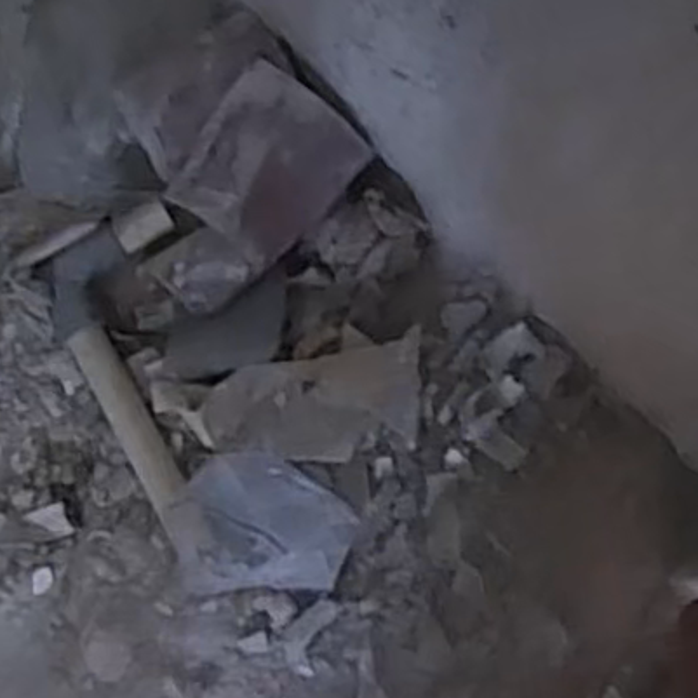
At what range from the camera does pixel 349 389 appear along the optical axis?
2.212 feet

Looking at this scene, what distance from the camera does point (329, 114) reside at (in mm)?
656

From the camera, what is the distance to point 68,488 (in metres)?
0.682

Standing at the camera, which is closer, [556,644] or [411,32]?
[411,32]

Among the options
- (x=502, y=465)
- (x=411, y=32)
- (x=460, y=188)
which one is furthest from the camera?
(x=502, y=465)

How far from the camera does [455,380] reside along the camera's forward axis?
703mm

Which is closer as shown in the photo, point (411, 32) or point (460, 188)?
point (411, 32)

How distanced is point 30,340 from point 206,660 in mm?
211

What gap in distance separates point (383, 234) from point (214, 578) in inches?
8.58

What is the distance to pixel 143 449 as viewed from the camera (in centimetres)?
67.4

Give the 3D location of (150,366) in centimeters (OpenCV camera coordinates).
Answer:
(-11.5, 1.0, 68.1)

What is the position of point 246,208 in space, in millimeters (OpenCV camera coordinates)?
(-57, -78, 638)

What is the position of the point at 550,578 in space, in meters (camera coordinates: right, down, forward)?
(0.116, 0.132, 0.688)

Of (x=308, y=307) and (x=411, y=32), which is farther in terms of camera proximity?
(x=308, y=307)

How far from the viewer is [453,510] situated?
0.694 metres

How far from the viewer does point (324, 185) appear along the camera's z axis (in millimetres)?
661

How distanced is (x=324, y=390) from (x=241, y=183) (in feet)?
0.420

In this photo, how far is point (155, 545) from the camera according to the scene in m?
0.673

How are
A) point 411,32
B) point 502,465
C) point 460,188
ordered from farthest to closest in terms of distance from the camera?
point 502,465, point 460,188, point 411,32

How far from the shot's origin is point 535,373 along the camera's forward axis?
2.283 feet

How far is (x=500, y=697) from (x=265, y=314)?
25.4cm

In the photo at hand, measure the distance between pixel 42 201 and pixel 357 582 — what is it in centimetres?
29.4
